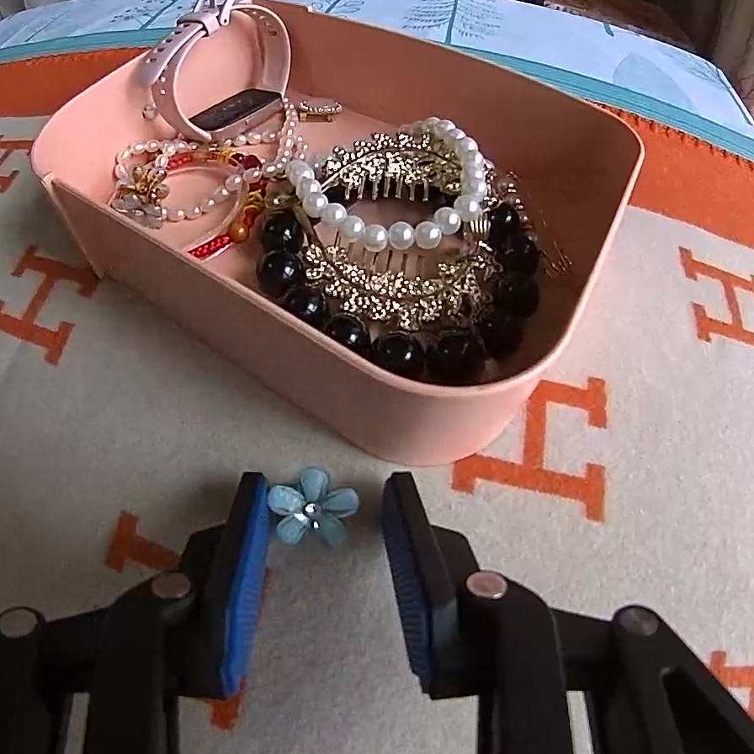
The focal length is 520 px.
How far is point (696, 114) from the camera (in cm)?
22.4
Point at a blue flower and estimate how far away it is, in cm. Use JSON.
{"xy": [307, 508], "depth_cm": 12.5}
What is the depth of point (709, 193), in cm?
18.5
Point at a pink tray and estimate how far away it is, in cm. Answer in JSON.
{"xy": [574, 159], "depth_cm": 15.9}
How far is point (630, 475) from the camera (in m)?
0.13
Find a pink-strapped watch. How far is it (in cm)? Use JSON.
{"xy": [251, 105], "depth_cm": 19.9}
